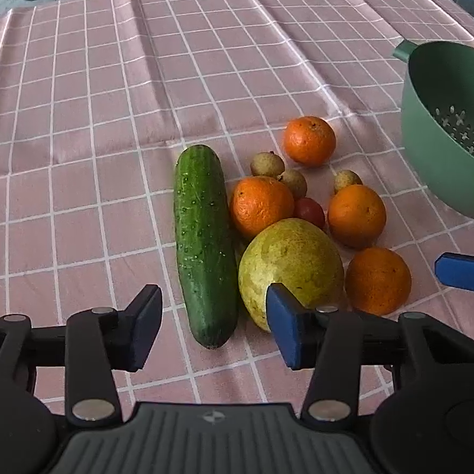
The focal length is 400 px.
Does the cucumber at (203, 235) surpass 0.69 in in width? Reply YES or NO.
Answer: YES
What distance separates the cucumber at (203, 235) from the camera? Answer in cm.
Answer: 25.1 cm
